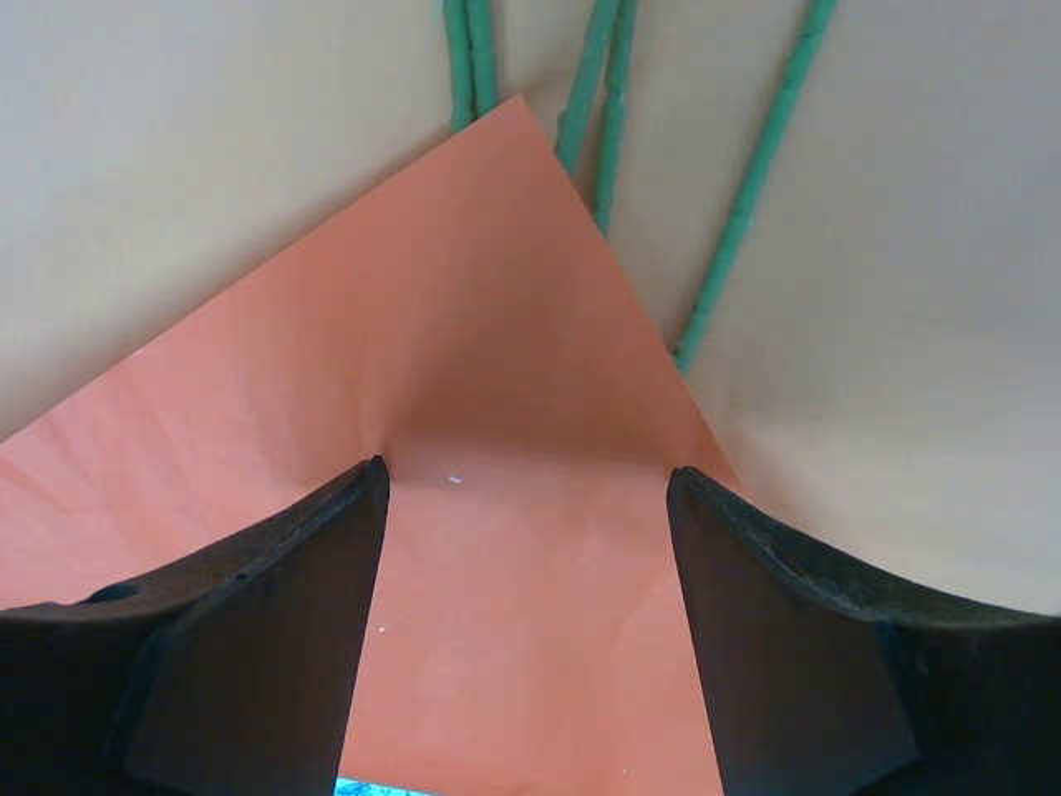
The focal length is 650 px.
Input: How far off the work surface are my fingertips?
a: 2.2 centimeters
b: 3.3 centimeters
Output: a
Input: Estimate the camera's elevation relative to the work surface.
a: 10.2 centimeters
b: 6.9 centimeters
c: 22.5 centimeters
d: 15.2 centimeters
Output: d
